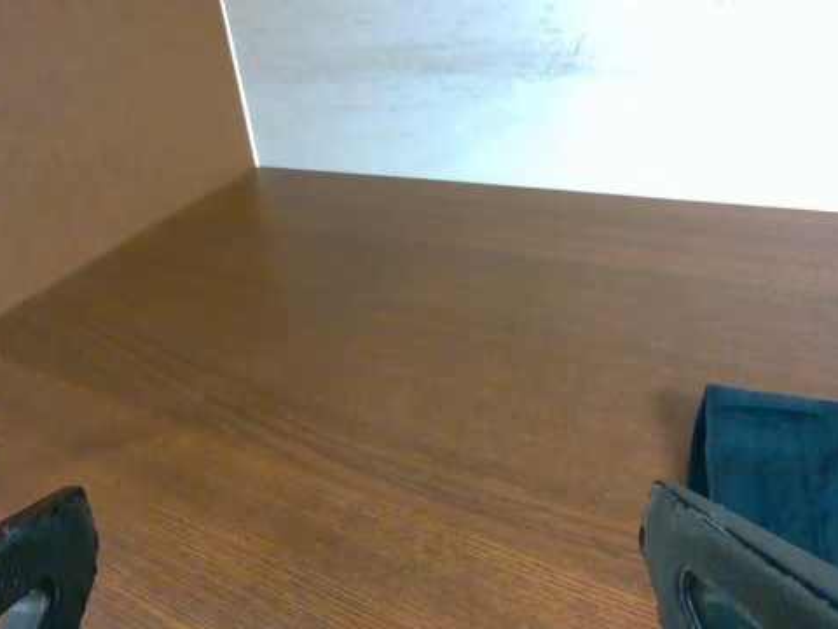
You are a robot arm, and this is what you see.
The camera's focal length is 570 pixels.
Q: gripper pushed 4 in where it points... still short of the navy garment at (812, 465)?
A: Yes
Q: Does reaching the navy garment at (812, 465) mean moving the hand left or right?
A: Right
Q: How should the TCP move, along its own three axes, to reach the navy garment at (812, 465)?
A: 8.4 in to the right, 4.5 in down, 5.7 in forward
